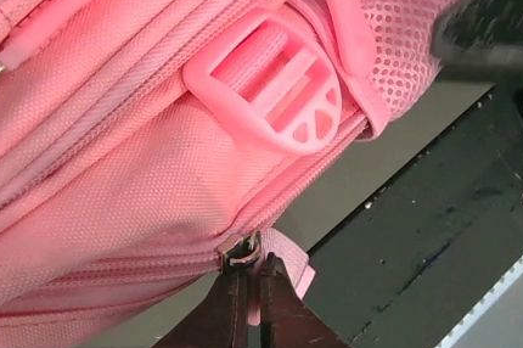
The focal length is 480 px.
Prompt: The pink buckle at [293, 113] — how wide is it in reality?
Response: The pink buckle at [293, 113]: about 3.8 cm.

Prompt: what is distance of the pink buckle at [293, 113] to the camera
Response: I'd estimate 11.6 cm.

